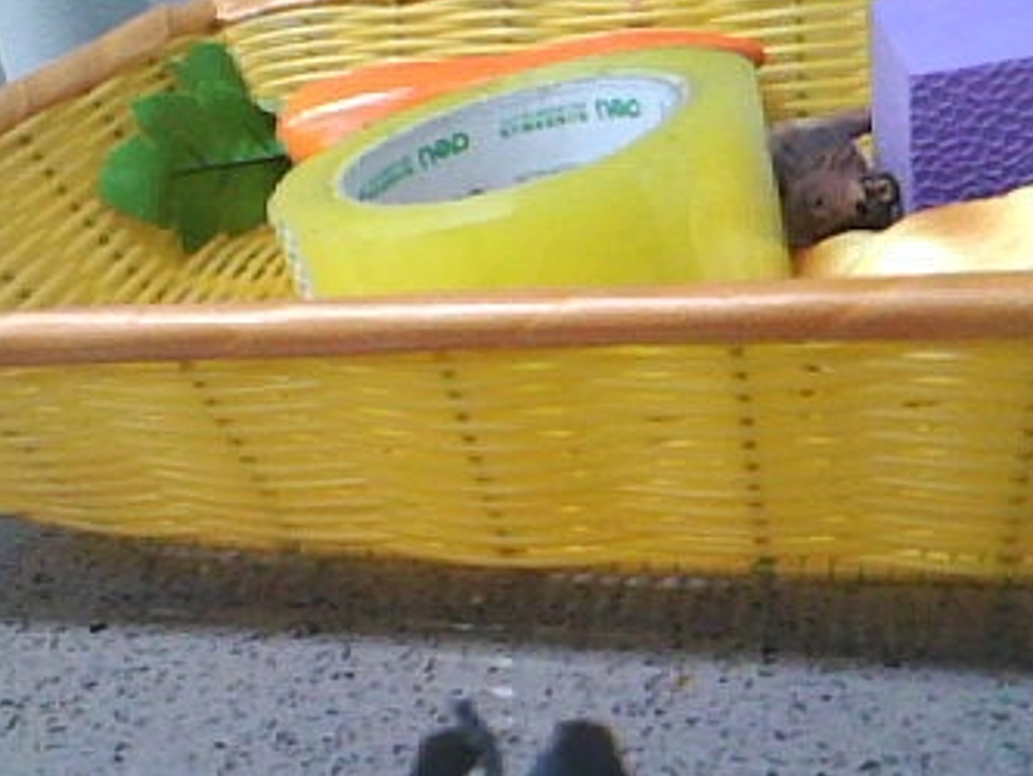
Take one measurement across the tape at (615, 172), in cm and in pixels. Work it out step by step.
Real span ≈ 10.9 cm
Opposite edges: (282, 188), (768, 159)
Apparent span = √((768 − 282)² + (188 − 159)²) = 487 px
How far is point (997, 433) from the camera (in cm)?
22.7
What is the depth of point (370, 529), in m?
0.28
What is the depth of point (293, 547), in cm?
29.7
